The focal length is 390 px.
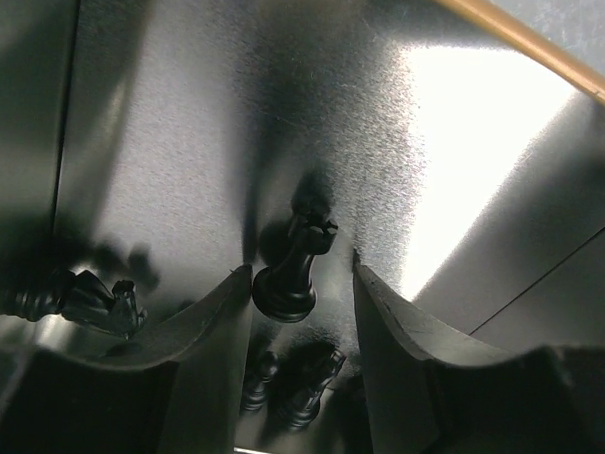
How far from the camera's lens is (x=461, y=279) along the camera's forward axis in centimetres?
16.1

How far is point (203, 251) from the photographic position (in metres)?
0.152

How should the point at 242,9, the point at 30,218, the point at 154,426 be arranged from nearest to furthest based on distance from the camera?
the point at 154,426
the point at 242,9
the point at 30,218

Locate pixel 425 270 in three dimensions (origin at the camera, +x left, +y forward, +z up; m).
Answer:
(-0.050, 0.158, -0.018)

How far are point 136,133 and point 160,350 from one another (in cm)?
7.2

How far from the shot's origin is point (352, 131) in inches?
4.75

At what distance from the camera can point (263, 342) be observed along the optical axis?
0.188 meters

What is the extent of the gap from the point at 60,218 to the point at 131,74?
0.209ft

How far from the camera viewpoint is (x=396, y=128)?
11.9 centimetres

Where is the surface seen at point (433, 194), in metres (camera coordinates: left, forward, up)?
(-0.045, 0.135, 0.011)

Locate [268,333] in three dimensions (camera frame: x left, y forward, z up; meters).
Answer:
(0.016, 0.184, -0.050)

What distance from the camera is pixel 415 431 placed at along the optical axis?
0.065 m

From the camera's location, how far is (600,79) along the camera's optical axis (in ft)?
0.375

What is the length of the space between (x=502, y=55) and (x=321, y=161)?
59 millimetres

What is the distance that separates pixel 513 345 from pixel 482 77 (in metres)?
0.137

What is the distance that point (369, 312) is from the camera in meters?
0.114

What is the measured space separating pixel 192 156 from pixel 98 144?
2.9 cm

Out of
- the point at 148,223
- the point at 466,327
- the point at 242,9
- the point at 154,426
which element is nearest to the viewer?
the point at 154,426

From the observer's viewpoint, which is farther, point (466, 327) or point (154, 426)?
point (466, 327)

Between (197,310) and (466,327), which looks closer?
(197,310)

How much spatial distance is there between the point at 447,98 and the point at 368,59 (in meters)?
0.026

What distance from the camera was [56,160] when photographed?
124 millimetres
